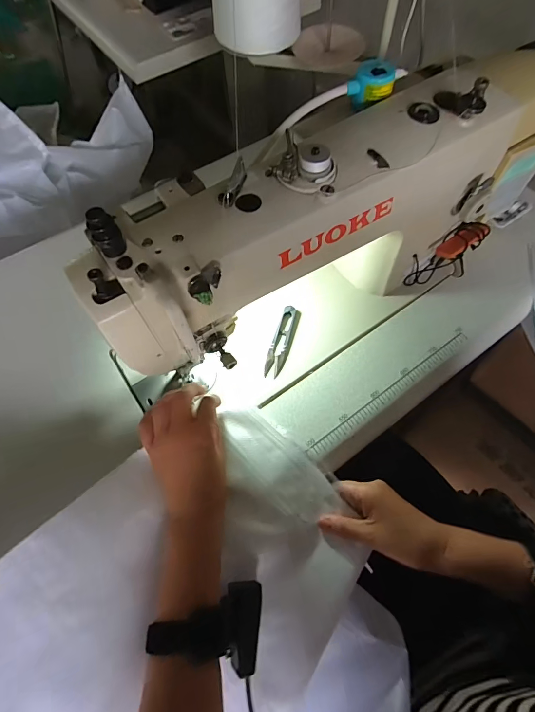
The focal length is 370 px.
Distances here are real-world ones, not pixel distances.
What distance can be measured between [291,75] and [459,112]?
105.7 centimetres

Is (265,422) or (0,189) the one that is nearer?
(265,422)

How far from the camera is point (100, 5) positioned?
3.255 ft

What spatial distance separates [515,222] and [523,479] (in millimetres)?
519

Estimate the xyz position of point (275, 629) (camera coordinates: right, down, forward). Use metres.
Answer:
(0.009, 0.271, 0.377)

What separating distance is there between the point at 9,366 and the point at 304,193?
521 millimetres

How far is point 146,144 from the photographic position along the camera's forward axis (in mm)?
939

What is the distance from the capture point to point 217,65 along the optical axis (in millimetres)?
1110

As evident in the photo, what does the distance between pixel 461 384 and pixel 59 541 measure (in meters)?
0.691

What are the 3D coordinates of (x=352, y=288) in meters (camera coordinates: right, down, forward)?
(0.123, -0.097, 0.526)

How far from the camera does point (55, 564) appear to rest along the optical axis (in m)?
0.337

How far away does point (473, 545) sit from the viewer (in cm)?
36.1

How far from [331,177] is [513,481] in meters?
0.788

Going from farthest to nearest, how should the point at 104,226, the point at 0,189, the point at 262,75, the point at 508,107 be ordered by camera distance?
the point at 262,75 → the point at 0,189 → the point at 508,107 → the point at 104,226

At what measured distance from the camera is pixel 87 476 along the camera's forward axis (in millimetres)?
428

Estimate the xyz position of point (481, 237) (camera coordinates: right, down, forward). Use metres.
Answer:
(0.273, -0.151, 0.458)

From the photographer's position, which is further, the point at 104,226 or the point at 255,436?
the point at 255,436

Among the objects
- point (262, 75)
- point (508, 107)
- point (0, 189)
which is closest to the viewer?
point (508, 107)

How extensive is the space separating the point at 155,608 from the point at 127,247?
317 millimetres

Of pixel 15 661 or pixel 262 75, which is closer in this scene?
pixel 15 661

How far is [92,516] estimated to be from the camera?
1.181 feet

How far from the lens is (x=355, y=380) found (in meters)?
0.467

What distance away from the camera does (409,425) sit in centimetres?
91.2
